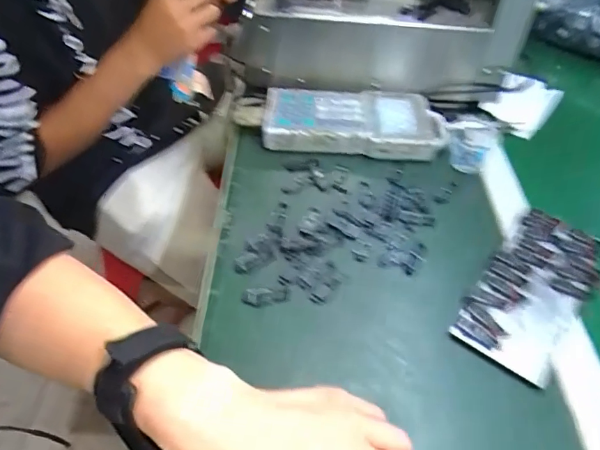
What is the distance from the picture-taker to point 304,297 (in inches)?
16.36

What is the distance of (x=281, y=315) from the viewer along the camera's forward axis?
1.317 ft

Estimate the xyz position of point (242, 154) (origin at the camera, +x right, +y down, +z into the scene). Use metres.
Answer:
(-0.067, -0.085, 0.554)

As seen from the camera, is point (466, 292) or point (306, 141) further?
point (306, 141)

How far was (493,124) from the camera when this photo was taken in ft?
1.900

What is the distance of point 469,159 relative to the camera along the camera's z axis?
52.1cm

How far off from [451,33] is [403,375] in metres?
0.414

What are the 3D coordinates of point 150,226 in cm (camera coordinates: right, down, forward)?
(-21.6, 0.2, 68.6)

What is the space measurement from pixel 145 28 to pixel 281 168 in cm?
26.0

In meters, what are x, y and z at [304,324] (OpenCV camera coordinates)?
(0.004, 0.086, 0.396)

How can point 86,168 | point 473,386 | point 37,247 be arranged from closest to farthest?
point 37,247, point 473,386, point 86,168

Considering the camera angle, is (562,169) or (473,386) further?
(562,169)

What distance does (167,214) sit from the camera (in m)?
0.713

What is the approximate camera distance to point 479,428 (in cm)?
33.8

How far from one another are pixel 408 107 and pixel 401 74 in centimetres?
10.9

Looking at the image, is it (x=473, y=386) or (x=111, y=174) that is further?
(x=111, y=174)

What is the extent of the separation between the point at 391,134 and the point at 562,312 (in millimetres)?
262

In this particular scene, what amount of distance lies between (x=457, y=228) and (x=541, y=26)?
20.90 inches

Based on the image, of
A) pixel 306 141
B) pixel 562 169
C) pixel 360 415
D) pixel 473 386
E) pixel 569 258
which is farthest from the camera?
pixel 562 169

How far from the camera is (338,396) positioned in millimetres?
281

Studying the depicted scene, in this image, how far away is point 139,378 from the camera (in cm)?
26.8

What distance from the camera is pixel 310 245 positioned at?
0.450 metres

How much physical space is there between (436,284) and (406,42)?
329 mm
